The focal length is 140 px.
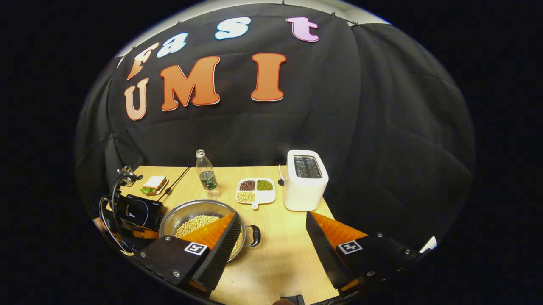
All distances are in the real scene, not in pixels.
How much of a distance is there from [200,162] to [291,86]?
540 millimetres

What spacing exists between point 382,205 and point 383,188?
103mm

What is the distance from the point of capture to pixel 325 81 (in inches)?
21.48

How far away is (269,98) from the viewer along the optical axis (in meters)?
0.594

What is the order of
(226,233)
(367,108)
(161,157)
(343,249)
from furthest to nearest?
1. (161,157)
2. (367,108)
3. (226,233)
4. (343,249)

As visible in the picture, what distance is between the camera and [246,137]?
68.1 centimetres

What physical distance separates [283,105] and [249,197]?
48.8cm

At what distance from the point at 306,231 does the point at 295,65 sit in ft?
2.514

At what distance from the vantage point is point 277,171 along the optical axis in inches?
25.23

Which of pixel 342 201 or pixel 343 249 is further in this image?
pixel 342 201

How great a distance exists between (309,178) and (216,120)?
0.530 metres

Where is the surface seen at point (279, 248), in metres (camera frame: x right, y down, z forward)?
(0.019, 0.278, 0.282)

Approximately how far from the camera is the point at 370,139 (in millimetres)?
557

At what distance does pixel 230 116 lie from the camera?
615mm

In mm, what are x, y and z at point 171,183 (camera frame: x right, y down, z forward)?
(-483, 153, 510)

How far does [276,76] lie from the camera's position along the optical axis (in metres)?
0.538

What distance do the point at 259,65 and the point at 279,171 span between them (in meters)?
0.580

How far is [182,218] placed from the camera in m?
0.300

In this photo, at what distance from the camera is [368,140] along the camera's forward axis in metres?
0.574

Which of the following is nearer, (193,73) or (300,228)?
(300,228)

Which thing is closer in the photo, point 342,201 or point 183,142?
point 183,142

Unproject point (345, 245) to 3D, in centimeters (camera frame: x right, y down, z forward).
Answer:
(5.1, 7.0, 6.3)

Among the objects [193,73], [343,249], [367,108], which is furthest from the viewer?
[367,108]
